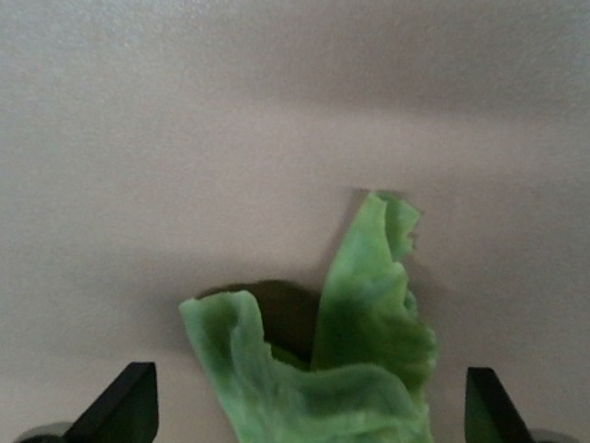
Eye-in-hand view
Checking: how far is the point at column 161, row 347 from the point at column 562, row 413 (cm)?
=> Just about 13 centimeters.
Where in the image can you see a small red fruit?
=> No small red fruit in view, so I can't say.
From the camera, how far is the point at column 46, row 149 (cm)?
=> Its depth is about 15 centimeters.
